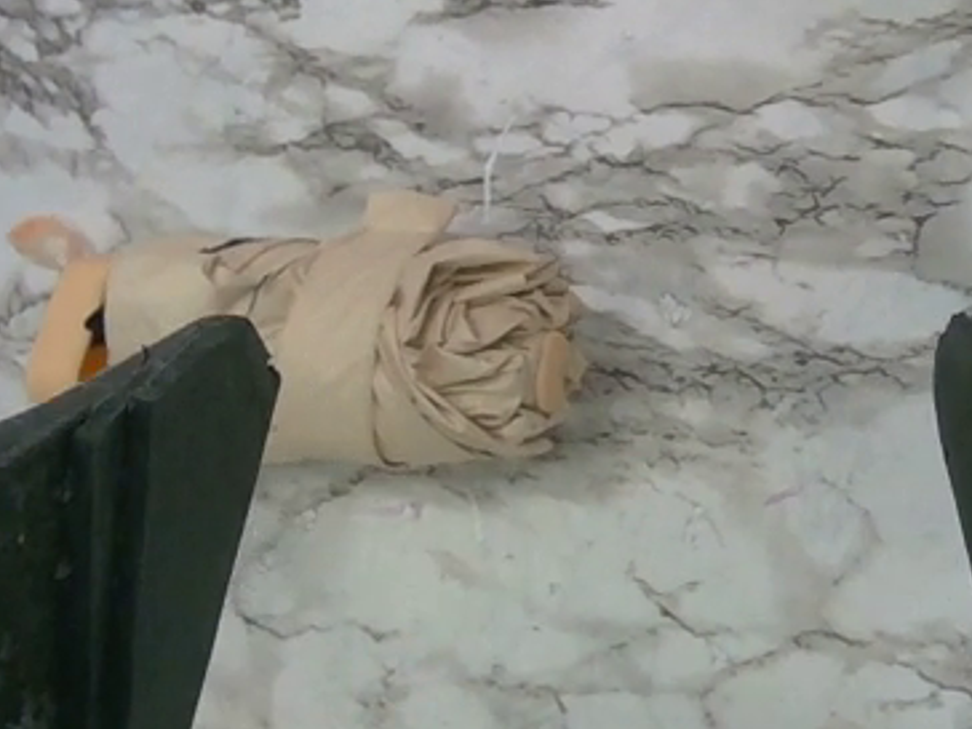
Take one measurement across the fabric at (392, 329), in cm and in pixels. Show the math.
Actual span ≈ 13.0 cm
Endpoints: (105, 329), (570, 329)
Span in pixels = 570 − 105 = 465 px
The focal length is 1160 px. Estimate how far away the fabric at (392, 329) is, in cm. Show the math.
Distance = focal length × actual span ÷ span in pixels = 1160 × 13.0 ÷ 465 = 32.4 cm
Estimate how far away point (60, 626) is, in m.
0.10
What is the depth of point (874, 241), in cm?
35.1
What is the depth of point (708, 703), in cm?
31.2
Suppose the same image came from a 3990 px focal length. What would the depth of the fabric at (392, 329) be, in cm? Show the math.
Distance = focal length × actual span ÷ span in pixels = 3990 × 13.0 ÷ 465 = 111.5 cm
